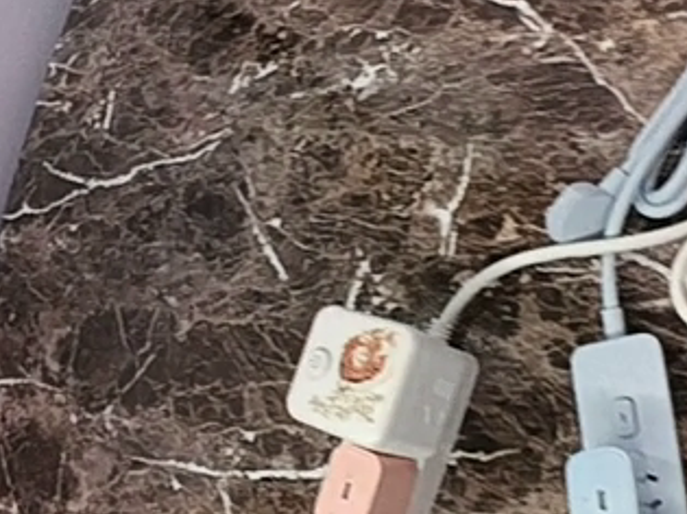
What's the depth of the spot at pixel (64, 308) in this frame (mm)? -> The spot at pixel (64, 308) sits about 593 mm away.
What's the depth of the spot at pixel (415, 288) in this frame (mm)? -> The spot at pixel (415, 288) sits about 427 mm away.
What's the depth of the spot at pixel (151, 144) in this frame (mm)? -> The spot at pixel (151, 144) sits about 587 mm away.
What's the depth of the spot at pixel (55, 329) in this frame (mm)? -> The spot at pixel (55, 329) sits about 593 mm away.
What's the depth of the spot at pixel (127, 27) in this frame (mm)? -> The spot at pixel (127, 27) sits about 657 mm away.
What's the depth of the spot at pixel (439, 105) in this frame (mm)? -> The spot at pixel (439, 105) sits about 451 mm away.
